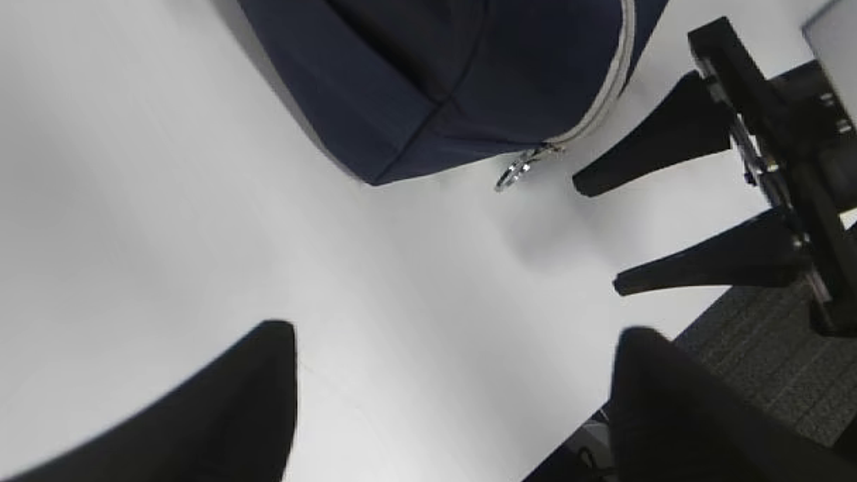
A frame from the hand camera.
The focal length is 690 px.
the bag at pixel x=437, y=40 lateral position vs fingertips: 7 mm left
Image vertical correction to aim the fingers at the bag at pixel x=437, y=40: Up
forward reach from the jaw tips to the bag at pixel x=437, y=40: 124 mm
